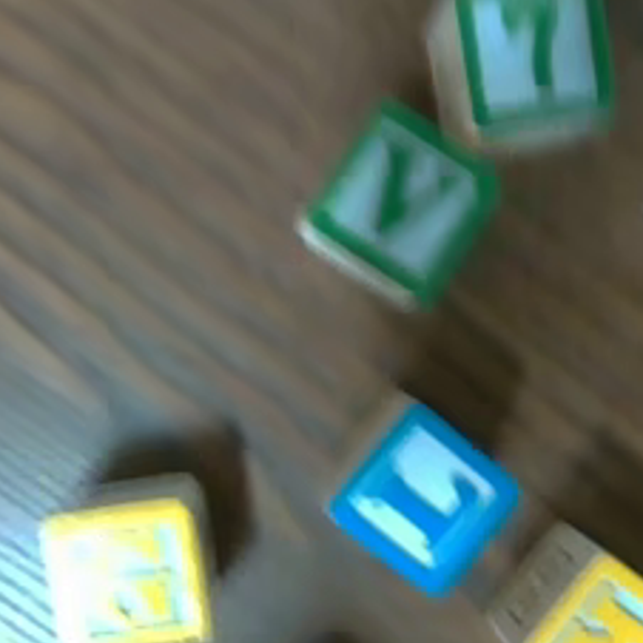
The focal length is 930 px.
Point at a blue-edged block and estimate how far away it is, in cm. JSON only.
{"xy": [425, 499], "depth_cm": 19.3}
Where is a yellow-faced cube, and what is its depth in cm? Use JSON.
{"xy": [129, 561], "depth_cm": 19.2}
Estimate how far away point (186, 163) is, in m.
0.21
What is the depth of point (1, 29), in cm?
20.9
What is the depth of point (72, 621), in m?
0.19
